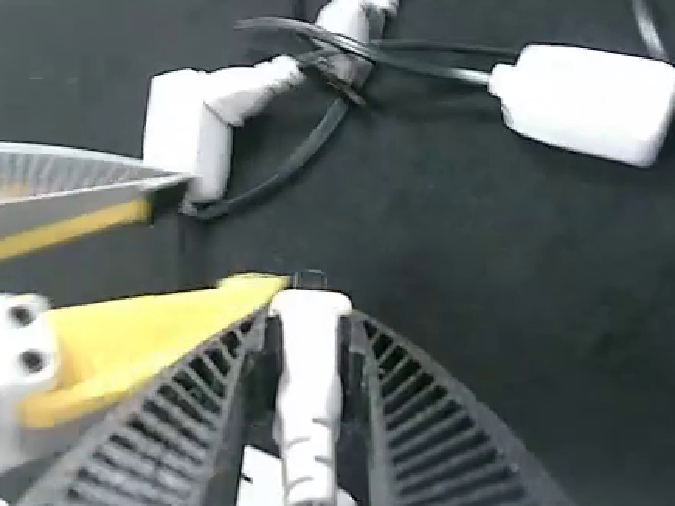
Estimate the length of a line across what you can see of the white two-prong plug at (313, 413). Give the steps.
Actual size ~ 1.1 cm
Endpoints: (276, 413), (340, 413)
Size in the image = 340 - 276 = 64 px
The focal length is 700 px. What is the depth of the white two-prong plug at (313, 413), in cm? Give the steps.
Depth = focal length * actual size / size in the image = 700 * 1.1 / 64 = 12.0 cm
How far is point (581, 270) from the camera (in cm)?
22.2
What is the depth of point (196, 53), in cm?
32.8
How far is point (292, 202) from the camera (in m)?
0.274
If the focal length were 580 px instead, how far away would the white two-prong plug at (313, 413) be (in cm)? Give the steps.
Depth = focal length * actual size / size in the image = 580 * 1.1 / 64 = 10.0 cm
